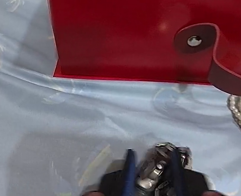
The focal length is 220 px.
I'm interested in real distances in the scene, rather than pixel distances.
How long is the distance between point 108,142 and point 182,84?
0.077 m

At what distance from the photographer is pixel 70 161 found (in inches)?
5.20

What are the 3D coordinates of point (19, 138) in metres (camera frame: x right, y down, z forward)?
(-0.069, 0.027, 0.138)

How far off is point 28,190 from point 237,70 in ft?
0.573

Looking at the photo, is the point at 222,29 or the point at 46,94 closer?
the point at 222,29

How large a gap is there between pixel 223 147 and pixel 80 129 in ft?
0.331

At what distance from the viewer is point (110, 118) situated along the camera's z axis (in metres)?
0.151

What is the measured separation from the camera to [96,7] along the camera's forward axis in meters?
0.122

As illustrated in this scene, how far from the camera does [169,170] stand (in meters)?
0.111

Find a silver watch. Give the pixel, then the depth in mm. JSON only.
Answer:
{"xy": [153, 177], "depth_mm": 111}

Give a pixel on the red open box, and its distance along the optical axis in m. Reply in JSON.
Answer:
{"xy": [134, 25], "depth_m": 0.133}

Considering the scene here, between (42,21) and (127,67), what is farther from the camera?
(42,21)

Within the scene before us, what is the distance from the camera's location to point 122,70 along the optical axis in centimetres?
16.6

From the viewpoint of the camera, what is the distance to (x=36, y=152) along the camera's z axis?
133mm

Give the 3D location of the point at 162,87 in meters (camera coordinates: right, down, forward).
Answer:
(0.032, -0.009, 0.170)

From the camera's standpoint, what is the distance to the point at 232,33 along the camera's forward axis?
0.131m

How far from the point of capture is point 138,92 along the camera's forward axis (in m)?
0.166

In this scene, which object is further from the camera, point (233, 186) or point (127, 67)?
point (127, 67)
